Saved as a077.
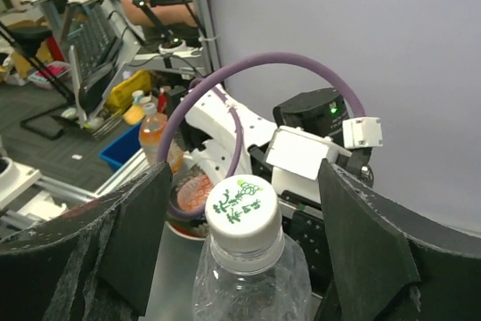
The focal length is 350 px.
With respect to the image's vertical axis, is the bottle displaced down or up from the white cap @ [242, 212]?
down

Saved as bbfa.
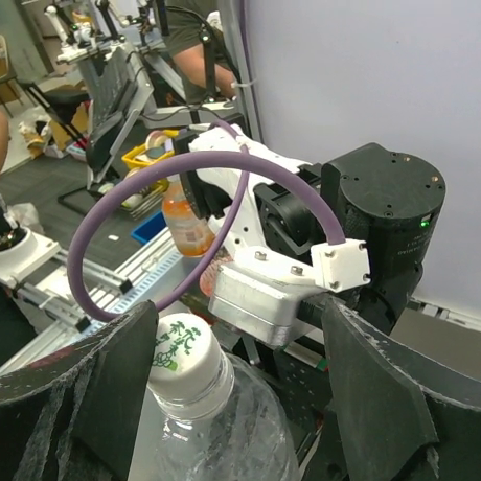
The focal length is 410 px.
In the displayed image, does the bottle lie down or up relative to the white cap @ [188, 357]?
down

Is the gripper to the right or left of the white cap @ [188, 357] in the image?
right

